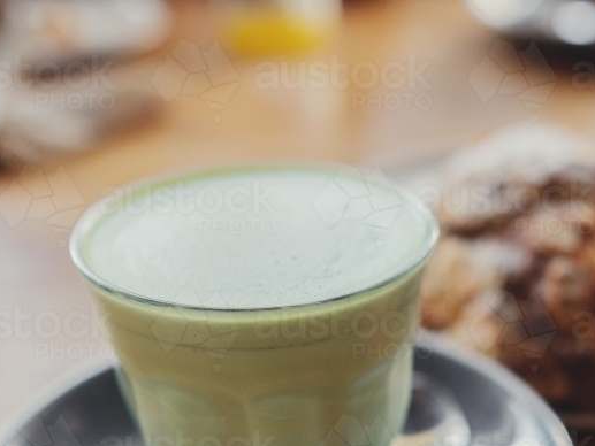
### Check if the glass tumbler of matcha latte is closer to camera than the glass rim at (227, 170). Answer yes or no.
Yes.

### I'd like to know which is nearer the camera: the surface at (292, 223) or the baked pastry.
The surface at (292, 223).

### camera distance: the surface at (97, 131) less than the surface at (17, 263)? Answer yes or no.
No.

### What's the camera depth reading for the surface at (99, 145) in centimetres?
About 56.7 centimetres.

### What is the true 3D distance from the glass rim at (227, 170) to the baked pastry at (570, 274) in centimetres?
About 10.3 centimetres.

